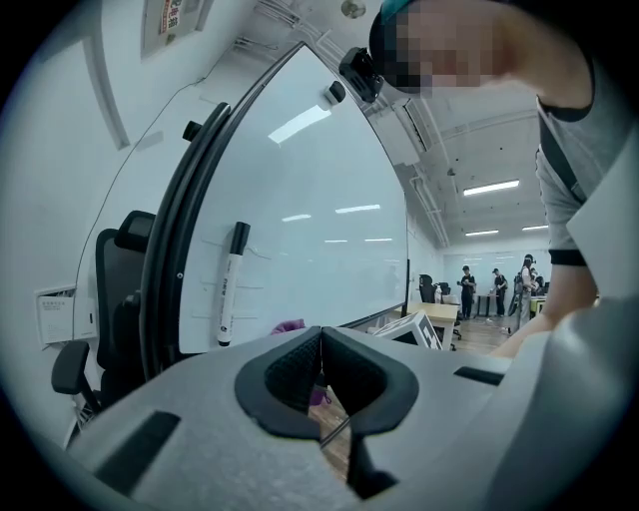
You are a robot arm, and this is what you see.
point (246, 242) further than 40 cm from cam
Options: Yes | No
No
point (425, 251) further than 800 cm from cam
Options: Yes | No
No
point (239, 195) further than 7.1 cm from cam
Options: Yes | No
Yes
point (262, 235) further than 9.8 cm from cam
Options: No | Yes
Yes
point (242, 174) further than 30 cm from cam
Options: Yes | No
No
